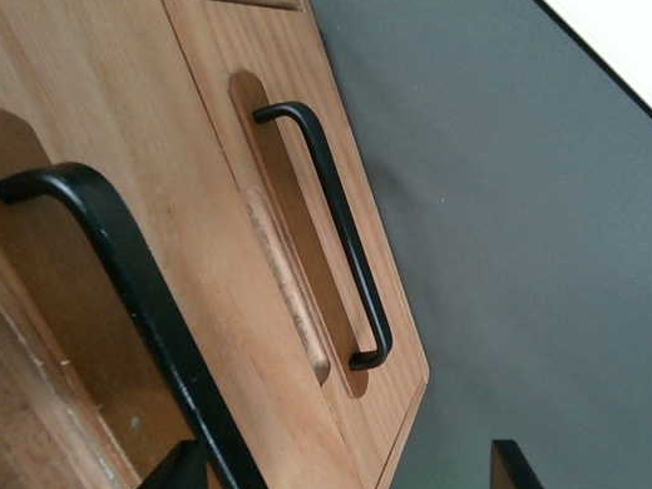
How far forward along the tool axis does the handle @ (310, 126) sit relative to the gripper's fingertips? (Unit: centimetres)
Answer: 12.0
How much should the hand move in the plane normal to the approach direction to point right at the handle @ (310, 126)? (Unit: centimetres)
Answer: left: 2.5; up: 12.3
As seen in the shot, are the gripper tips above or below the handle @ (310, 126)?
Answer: below
